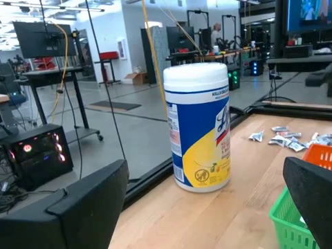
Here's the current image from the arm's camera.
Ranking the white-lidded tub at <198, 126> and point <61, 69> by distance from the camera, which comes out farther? Point <61, 69>.
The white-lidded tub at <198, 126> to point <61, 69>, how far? 248 centimeters.
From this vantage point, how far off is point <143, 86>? 558 centimeters.
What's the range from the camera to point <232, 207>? 33 centimeters.
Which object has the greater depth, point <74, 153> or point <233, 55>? Point <233, 55>.
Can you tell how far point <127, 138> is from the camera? 276 centimeters.
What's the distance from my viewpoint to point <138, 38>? 554 centimeters.
